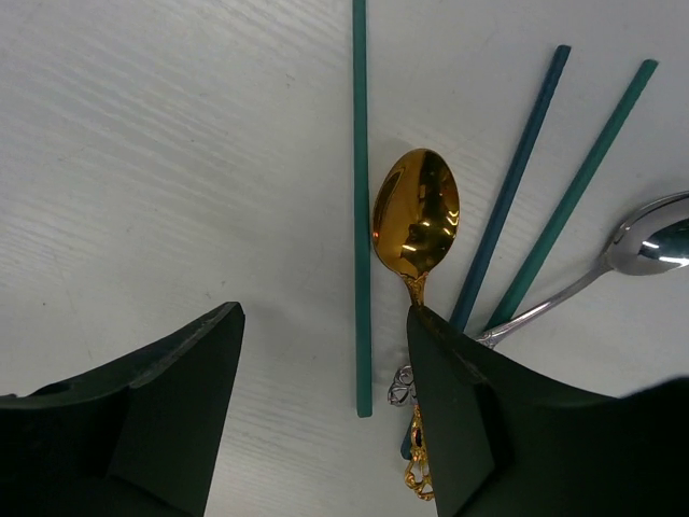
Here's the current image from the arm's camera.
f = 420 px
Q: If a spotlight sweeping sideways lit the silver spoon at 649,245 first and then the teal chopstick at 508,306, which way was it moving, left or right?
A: left
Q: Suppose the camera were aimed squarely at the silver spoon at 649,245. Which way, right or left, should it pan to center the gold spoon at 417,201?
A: left
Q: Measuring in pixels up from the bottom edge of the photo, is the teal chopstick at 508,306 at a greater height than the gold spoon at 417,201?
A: no
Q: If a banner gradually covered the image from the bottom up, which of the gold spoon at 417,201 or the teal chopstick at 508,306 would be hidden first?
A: the teal chopstick
